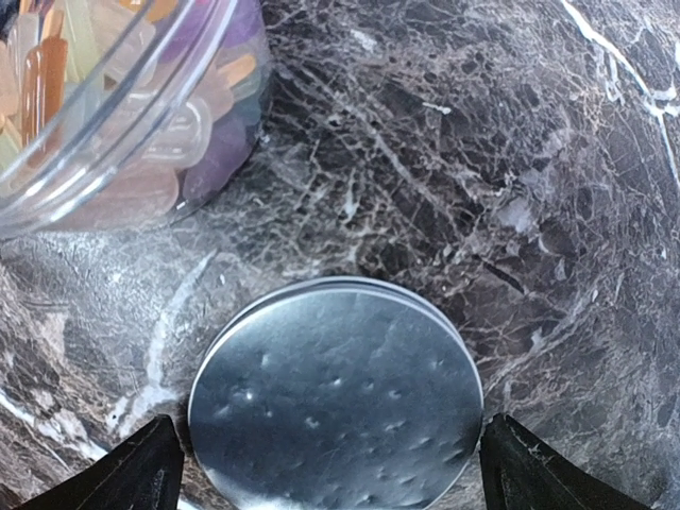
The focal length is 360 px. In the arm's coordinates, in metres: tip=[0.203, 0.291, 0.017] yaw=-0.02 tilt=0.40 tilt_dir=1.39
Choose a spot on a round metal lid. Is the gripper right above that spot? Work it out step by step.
Round metal lid: pixel (336, 398)
Where the gripper would land: (331, 440)
Error right in the picture ≈ 0.001 m
Error up in the picture ≈ 0.016 m
Picture right, in the arm's axes = (cos(yaw), sin(yaw)) = (cos(-0.02), sin(-0.02)) = (1.000, -0.020)
Picture up, in the arm's axes = (-sin(yaw), cos(yaw)) = (0.020, 1.000)
Move = error right × picture right + error up × picture up = 0.001 × (1.000, -0.020) + 0.016 × (0.020, 1.000) = (0.001, 0.016) m
New position = tip + move = (0.203, 0.291) + (0.001, 0.016) = (0.204, 0.307) m
Length of the move = √(0.001² + 0.016²) = 0.016 m
Lined up (within 0.02 m)? 0.016 < 0.02, so yes
